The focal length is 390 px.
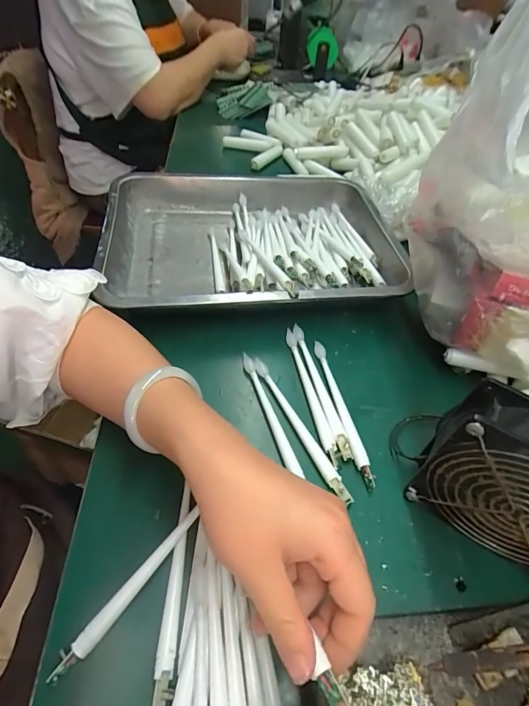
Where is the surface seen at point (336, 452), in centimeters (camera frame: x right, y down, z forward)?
(6.1, 8.4, 33.1)

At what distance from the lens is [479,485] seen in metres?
0.254

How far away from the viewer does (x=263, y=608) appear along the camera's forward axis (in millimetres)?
190

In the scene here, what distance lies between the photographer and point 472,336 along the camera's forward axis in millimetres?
348

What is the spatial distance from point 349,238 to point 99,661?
19.08 inches

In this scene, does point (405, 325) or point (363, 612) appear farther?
point (405, 325)

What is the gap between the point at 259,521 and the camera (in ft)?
0.637

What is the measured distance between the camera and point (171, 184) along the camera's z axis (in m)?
0.504

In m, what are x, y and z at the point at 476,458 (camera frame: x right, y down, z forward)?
(0.132, 0.066, 0.242)

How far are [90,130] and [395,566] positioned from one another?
0.960 meters

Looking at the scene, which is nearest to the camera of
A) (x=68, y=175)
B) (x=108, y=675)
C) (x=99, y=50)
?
(x=108, y=675)

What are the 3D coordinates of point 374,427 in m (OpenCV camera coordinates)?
(0.101, 0.068, 0.356)

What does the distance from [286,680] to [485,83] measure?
355 mm

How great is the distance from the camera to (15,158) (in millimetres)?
879

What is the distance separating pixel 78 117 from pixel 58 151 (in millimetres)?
143

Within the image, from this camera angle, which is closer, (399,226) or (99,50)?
(399,226)

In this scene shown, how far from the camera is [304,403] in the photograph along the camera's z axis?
1.171 ft

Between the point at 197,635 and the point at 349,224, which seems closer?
the point at 197,635

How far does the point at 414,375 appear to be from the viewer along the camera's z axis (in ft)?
1.297

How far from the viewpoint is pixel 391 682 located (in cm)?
22.9

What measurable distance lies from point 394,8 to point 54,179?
0.822 metres

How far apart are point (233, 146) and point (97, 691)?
71.0 cm

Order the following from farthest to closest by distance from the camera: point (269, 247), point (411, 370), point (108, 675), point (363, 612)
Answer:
point (269, 247)
point (411, 370)
point (108, 675)
point (363, 612)
